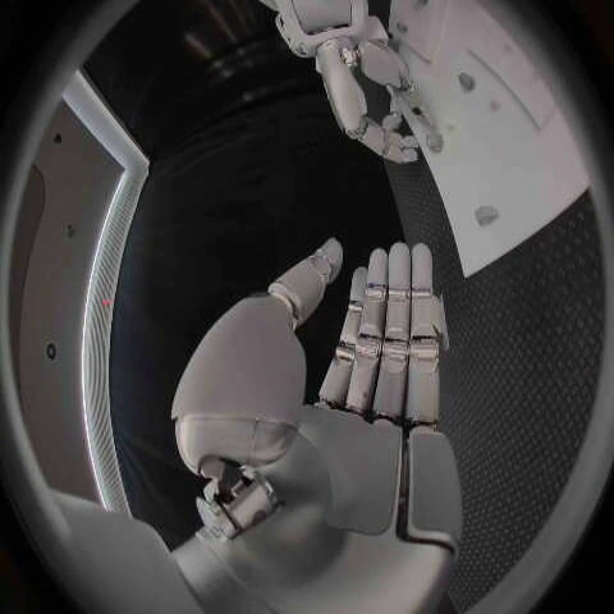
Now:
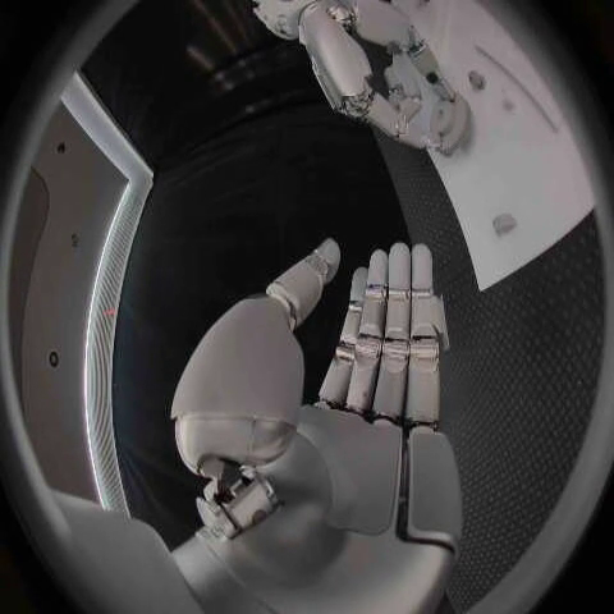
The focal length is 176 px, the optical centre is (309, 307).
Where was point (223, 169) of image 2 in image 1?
[220, 157]
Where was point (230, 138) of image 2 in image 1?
[228, 127]
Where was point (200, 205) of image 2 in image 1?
[197, 193]
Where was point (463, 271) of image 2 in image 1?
[450, 259]
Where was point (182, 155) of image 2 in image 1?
[178, 143]
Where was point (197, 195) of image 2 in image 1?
[194, 183]
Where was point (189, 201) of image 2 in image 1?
[186, 189]
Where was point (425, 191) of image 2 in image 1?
[416, 183]
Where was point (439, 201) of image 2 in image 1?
[429, 193]
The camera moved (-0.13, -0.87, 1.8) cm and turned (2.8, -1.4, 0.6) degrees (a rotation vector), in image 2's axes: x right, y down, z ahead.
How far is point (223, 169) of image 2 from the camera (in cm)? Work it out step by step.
Same point in image 1: (220, 157)
Lens distortion: too large to triangulate
Depth ≈ 94.6 cm
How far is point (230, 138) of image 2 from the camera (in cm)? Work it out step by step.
Same point in image 1: (228, 127)
Lens distortion: too large to triangulate
Depth ≈ 103.0 cm
